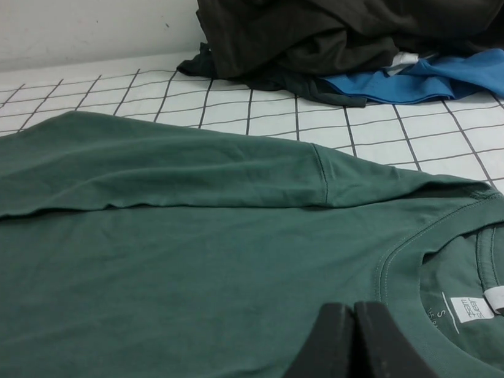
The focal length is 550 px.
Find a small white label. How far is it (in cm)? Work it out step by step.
Location: (472, 309)
Edge pixels: (454, 310), (491, 310)
Size in the image = 491 − 454 = 37 px
Physical size ≈ 2.1 cm
Distance from the camera = focal length × physical size / size in the image = 550 × 2.1 / 37 = 31.2 cm
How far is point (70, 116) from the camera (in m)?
0.553
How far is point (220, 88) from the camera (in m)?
0.627
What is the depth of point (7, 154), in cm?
52.7
